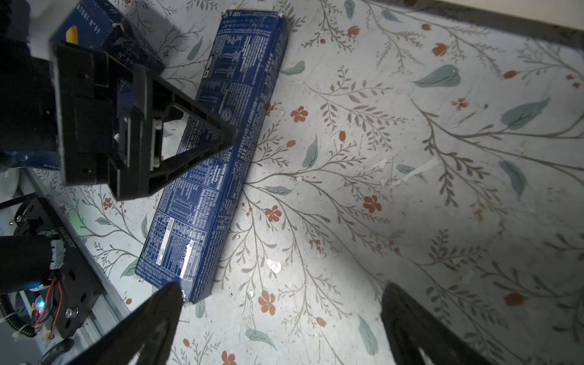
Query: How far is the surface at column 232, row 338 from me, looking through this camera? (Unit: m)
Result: 0.19 m
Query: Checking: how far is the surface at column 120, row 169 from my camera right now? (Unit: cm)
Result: 11 cm
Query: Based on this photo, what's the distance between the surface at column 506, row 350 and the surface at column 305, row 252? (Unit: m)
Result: 0.14 m
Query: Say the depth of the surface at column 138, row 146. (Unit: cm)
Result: 11 cm
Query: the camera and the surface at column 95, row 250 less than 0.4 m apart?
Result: yes
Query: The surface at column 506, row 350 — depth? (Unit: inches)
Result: 5 in
